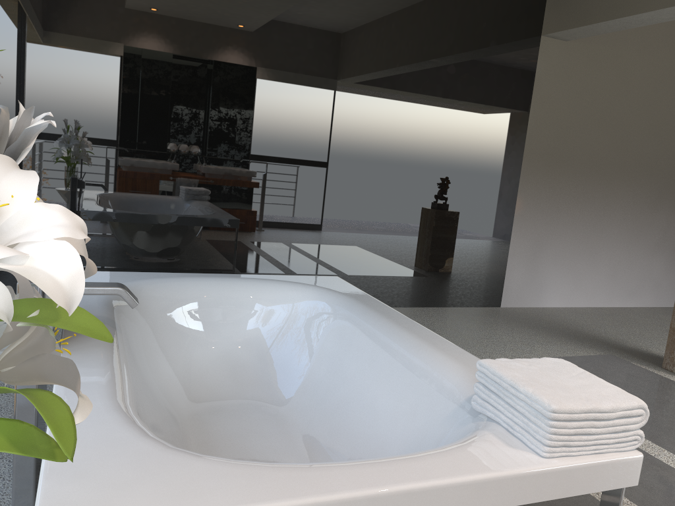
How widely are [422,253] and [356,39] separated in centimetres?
174

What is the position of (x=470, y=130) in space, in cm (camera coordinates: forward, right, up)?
(472, 108, 94)

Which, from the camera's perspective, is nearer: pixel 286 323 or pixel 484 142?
pixel 286 323

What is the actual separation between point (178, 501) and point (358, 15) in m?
3.82

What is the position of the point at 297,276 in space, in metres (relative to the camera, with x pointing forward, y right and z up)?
(3.07, -0.21, -0.15)

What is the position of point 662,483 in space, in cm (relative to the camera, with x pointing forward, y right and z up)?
(232, 129, -94)

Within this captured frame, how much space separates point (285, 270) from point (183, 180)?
98cm

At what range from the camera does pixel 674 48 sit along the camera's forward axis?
5.40 metres

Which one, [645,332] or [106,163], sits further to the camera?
[645,332]

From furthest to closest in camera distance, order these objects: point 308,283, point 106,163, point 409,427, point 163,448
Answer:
point 106,163
point 308,283
point 409,427
point 163,448

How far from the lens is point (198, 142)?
3920 mm

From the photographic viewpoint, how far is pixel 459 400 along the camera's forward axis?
1.77 m

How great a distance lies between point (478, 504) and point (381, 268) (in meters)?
3.41

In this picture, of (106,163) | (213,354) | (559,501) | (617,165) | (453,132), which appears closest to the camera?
(559,501)

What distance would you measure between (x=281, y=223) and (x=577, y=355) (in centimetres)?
224

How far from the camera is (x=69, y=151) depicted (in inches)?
143

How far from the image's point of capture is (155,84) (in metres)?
3.75

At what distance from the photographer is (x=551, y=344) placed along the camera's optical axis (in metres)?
4.15

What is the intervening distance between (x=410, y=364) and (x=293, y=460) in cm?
56

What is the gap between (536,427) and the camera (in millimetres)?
1366

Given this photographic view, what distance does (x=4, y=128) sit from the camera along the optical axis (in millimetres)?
666

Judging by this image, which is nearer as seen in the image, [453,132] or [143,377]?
[143,377]

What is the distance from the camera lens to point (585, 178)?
526 centimetres
